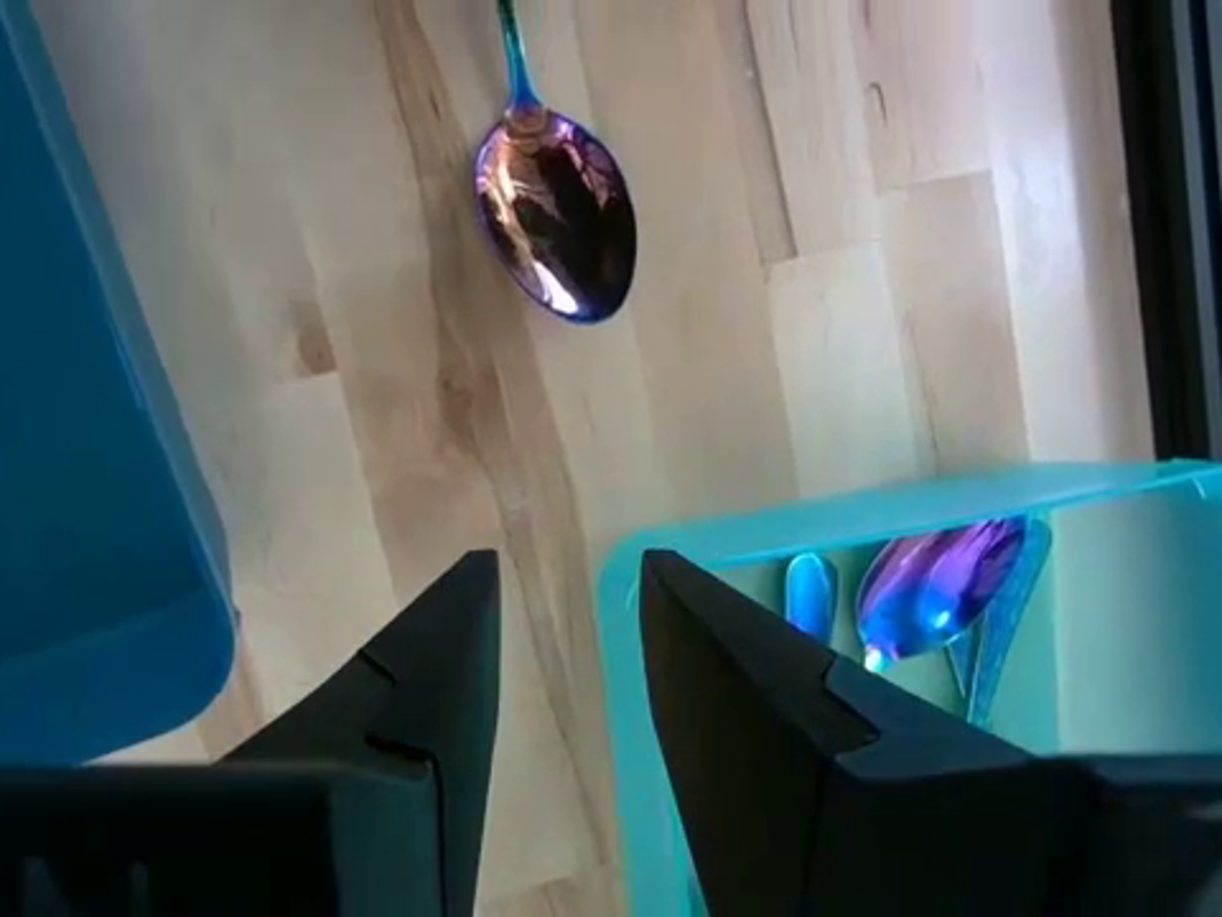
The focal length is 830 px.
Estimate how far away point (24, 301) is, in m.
0.21
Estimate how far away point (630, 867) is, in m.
0.26
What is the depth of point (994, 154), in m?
0.27
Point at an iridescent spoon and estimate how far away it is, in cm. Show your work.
Position in the image: (551, 189)
Endpoints: (479, 208), (590, 135)
Size in pixels = √((590 - 479)² + (208 - 135)²) = 133 px
True size ≈ 3.6 cm
Distance from the camera = focal length × true size / size in pixels = 830 × 3.6 / 133 = 22.5 cm
